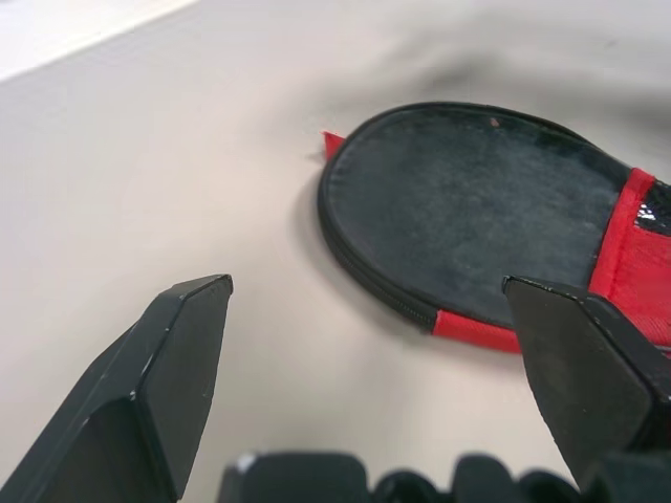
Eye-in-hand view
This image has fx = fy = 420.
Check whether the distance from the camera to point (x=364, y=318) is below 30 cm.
Yes.
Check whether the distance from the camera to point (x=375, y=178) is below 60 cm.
Yes.
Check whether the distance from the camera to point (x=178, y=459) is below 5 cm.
No.
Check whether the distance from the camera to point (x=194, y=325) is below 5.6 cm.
No.
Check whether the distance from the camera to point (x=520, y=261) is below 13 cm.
No.
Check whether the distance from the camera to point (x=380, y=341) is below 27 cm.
Yes.
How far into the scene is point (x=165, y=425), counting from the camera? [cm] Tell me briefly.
The estimated depth of point (x=165, y=425) from the camera is 6.4 cm.
